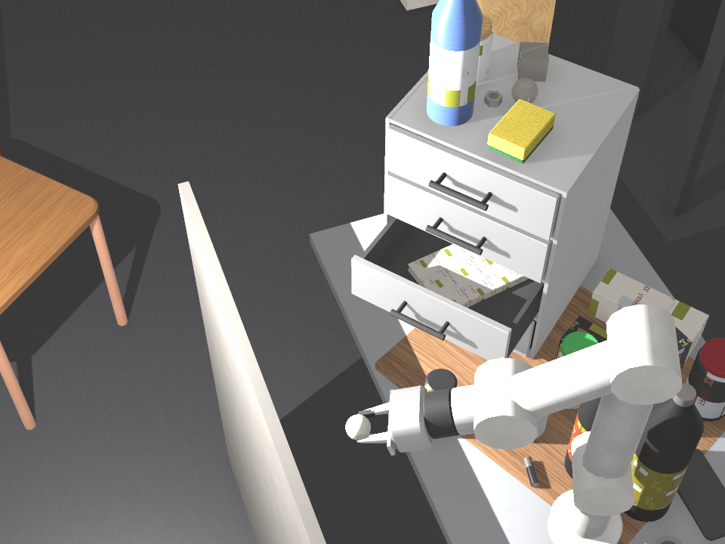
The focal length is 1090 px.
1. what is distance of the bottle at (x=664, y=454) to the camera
Estimated at 160 centimetres.
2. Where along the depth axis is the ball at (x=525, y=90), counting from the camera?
Approximately 174 centimetres.
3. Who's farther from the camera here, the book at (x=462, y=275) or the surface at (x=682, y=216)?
The surface at (x=682, y=216) is deeper.
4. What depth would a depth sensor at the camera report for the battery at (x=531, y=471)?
Maybe 180 centimetres.
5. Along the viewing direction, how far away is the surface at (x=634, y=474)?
It's about 169 centimetres away.
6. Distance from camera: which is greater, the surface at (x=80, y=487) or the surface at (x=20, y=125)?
It's the surface at (x=20, y=125).
